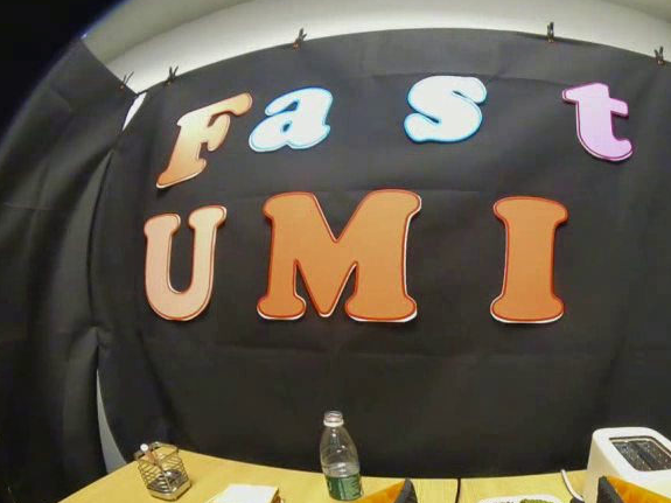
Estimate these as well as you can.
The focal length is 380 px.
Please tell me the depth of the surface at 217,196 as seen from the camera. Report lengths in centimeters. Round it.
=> 96
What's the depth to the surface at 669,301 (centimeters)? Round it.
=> 59
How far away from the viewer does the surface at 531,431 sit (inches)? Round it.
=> 25
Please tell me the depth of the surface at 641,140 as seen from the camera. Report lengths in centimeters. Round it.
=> 70
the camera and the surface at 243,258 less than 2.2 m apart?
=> yes
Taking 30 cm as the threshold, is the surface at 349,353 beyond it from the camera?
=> yes
